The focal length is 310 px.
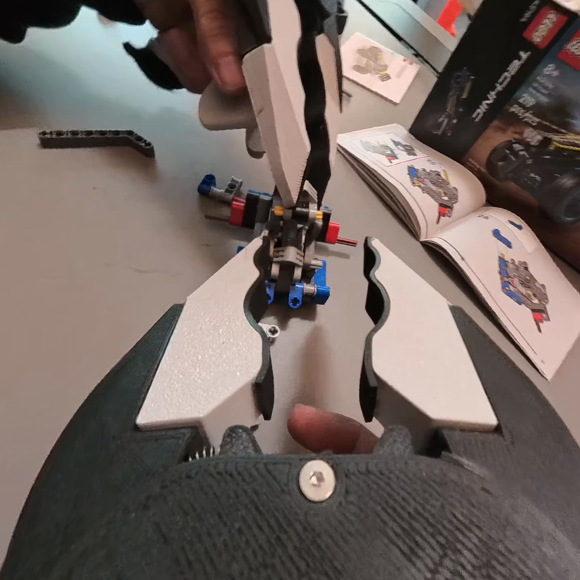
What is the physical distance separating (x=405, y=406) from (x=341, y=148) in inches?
10.43

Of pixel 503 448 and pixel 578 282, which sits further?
pixel 578 282

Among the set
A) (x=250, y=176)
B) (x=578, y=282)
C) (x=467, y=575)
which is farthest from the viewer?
(x=578, y=282)

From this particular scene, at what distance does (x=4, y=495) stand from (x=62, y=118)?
0.743ft

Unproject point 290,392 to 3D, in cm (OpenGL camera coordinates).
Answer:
(0.2, -5.3, -17.0)

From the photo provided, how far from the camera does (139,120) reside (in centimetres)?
24.1

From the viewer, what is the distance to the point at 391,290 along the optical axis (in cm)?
9.6

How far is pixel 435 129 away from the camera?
0.953 feet

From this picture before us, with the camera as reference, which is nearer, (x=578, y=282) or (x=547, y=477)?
(x=547, y=477)

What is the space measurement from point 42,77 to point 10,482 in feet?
0.89

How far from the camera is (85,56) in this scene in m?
0.26

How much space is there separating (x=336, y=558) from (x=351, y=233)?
0.21 metres

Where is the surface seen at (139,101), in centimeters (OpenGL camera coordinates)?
(-12.0, 15.5, -25.0)

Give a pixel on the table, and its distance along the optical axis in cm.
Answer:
[69, 277], 17.5 cm

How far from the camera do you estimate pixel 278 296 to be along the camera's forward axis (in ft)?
0.58

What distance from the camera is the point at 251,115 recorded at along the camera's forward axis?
5.59 inches

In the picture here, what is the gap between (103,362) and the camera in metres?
0.16

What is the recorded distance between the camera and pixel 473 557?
0.141 feet
